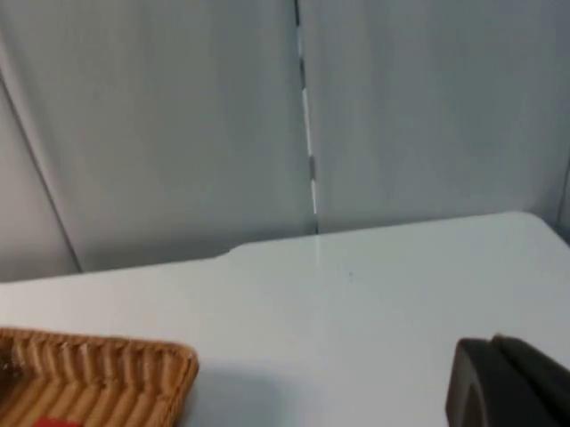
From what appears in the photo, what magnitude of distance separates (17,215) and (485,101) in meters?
0.746

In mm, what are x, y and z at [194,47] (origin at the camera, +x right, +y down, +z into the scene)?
(-120, -245, 735)

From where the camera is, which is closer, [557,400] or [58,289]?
[557,400]

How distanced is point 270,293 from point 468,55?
1.402ft

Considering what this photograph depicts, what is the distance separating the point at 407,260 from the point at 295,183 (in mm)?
212

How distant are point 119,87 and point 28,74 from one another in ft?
0.399

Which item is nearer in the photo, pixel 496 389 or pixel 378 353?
pixel 496 389

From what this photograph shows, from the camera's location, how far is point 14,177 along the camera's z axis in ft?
2.777

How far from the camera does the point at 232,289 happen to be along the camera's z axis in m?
0.786

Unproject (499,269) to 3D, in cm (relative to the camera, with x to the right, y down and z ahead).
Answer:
(30.4, 5.8, 77.3)

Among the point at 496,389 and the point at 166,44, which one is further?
the point at 166,44

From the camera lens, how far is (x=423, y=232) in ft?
2.856

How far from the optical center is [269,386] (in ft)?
2.064

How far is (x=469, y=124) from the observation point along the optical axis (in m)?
0.810

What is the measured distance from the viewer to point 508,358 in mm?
106

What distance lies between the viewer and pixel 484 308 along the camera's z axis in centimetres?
70.8

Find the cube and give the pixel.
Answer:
[57,422]

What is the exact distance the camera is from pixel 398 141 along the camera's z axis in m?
0.826
